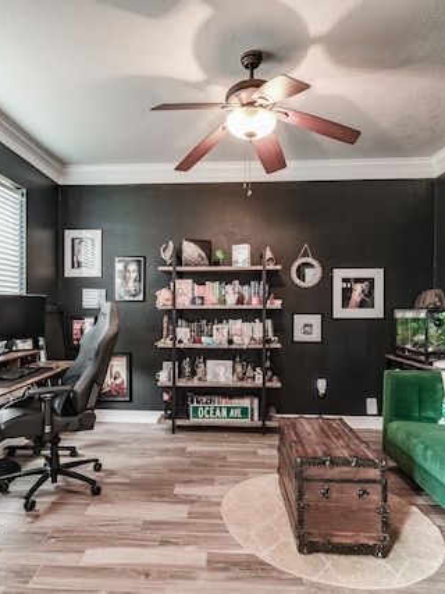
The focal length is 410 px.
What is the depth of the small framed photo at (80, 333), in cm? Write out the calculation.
Opposite edges: (77, 318), (77, 348)
Actual size ≈ 32.6 cm
Apparent size = 348 − 318 = 30 px
Depth = focal length × actual size ÷ apparent size = 410 × 32.6 ÷ 30 = 445.5 cm
